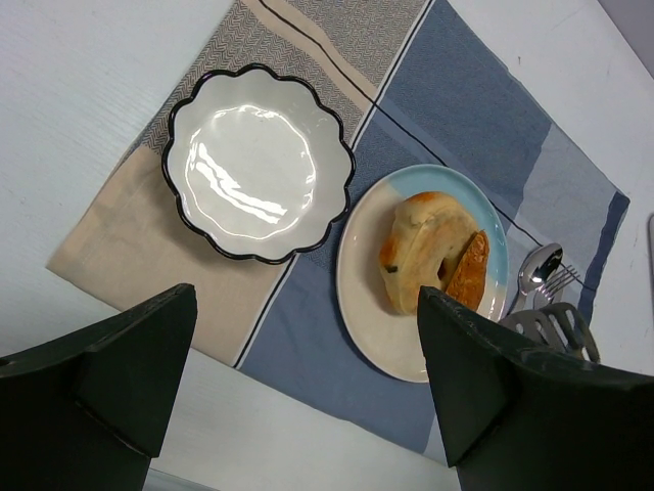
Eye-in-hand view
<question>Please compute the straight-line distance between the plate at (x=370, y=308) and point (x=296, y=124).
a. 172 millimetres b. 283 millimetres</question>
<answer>a</answer>
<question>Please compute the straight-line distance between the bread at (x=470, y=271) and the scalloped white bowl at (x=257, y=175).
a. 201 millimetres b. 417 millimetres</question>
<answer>a</answer>
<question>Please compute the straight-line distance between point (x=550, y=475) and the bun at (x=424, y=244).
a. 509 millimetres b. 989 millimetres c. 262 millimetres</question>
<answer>c</answer>
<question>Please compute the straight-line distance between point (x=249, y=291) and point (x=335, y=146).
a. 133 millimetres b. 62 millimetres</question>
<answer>a</answer>
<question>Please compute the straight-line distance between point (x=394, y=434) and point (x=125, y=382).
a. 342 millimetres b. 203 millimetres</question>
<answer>a</answer>
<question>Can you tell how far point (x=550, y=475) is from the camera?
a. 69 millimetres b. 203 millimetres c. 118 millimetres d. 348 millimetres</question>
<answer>a</answer>
